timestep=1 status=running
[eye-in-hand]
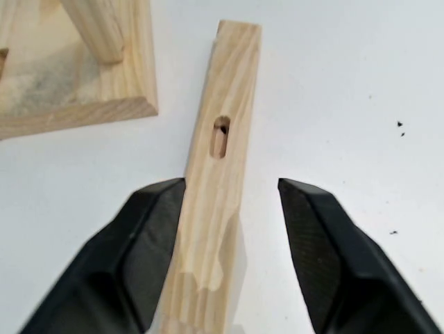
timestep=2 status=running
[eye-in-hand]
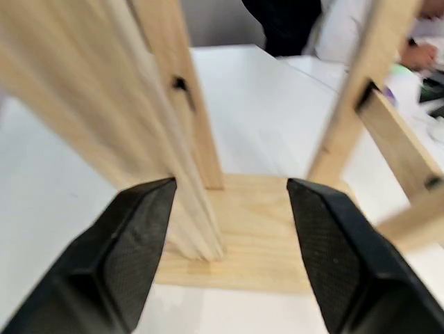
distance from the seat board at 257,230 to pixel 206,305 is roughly 10 centimetres
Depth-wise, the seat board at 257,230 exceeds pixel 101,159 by 16 centimetres.
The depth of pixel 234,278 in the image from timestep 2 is 22 centimetres.
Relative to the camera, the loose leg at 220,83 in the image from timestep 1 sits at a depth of 15 centimetres.
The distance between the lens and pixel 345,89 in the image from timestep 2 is 18 centimetres.
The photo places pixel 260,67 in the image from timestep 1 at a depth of 17 centimetres.
